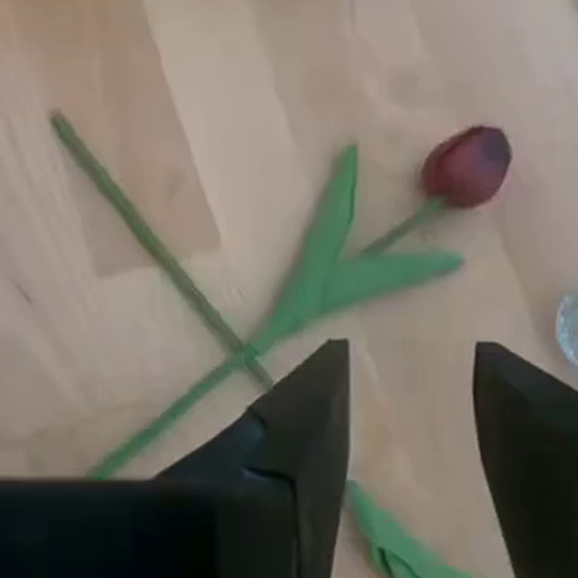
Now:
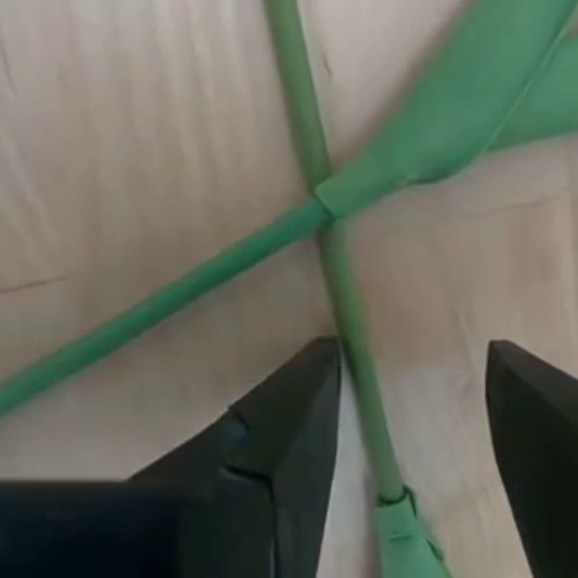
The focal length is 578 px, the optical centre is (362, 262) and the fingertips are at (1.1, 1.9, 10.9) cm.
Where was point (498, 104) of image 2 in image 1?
[320, 291]
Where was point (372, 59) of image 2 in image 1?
[254, 291]
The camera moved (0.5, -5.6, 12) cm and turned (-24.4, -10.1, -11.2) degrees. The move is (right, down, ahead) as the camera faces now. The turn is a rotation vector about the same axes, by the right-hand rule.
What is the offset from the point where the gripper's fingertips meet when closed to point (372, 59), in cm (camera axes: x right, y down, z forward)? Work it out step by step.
Match in image 1: (254, 291)
Lens distortion: small
Corrected for the turn = (254, 291) rotated by (24.4, 10.1, 11.2) degrees = (375, 23)
Parallax in y = 23 - 59 = -36 px
Pixels from centre = 23 - 262 = -239 px
Depth = (focal length × move down - pixels from centre × move ahead) / parallax = (578 × (-5.6) - (-239) × 12) / (-36) = (-3236.8 - (-2868)) / (-36) = -368.8 / (-36) = 10.2 cm
Right of the camera = (x - centre x) × depth / focal length = (372 - 362) × 10.2 / 578 = 0.2 cm
Down from the camera = (y - centre y) × depth / focal length = (59 - 262) × 10.2 / 578 = -3.6 cm
Offset = (right, down, depth) - fingertips = (0.2, -3.6, 10.2) - (1.1, 1.9, 10.9) = (-0.9, -5.5, -0.7) cm
Between the fingers? no
